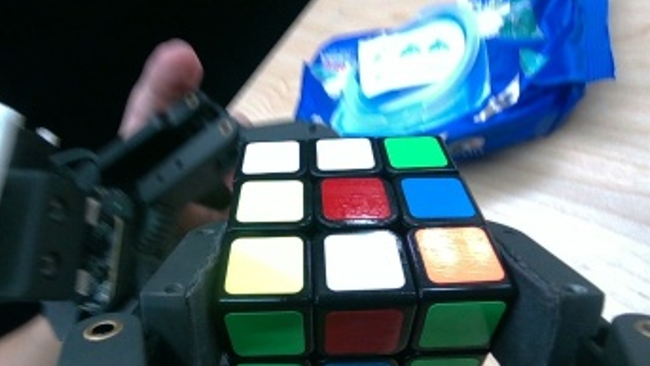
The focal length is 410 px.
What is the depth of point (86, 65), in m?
0.67
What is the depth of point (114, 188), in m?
0.16
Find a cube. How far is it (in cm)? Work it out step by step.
Position in the image: (357, 281)
Opposite edges: (216, 282), (510, 282)
Size in pixels = 510 - 216 = 294 px
True size ≈ 5.6 cm
Distance from the camera = focal length * true size / size in pixels = 410 * 5.6 / 294 = 7.8 cm
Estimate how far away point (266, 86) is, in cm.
48.3
